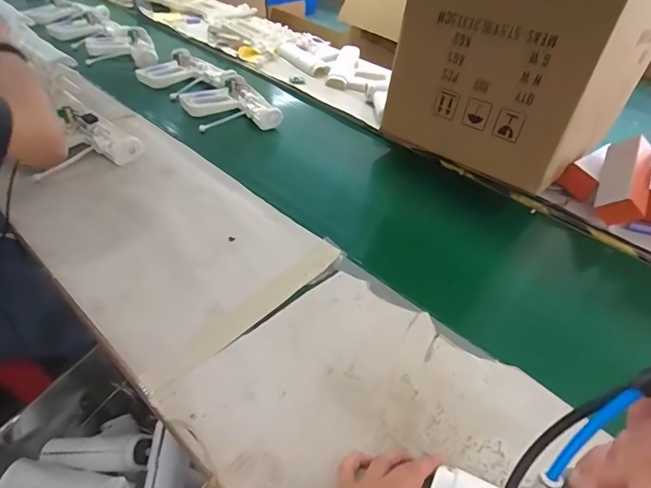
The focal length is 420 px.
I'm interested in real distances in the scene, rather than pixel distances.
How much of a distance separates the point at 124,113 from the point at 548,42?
2.833 ft

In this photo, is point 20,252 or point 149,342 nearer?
point 149,342

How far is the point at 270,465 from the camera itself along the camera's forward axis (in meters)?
0.443

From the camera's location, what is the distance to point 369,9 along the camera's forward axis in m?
1.778

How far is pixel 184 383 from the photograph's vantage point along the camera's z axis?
0.504 metres

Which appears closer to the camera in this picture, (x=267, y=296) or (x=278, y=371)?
(x=278, y=371)

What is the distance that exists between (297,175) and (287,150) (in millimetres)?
66

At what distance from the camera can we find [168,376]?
50.6 centimetres

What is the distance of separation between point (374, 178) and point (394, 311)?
1.595 feet

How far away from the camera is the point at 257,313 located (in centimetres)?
58.8

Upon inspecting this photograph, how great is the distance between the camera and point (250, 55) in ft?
4.328

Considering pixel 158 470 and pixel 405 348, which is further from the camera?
pixel 158 470

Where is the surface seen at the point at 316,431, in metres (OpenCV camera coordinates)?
(-0.010, 0.211, 0.472)

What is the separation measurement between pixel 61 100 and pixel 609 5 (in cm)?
110.5

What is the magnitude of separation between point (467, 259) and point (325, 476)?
2.175 feet

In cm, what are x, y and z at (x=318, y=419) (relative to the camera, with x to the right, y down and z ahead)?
(-0.8, 20.1, 48.2)

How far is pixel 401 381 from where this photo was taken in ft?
1.715

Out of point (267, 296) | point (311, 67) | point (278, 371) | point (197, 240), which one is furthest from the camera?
point (311, 67)

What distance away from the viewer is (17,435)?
2.722 feet

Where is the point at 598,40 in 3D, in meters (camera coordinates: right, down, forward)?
(0.415, -0.309, 0.639)

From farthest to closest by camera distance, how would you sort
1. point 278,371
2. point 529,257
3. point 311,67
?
point 311,67 → point 529,257 → point 278,371

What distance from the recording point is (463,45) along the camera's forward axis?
760 mm

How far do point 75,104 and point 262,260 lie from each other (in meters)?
0.705
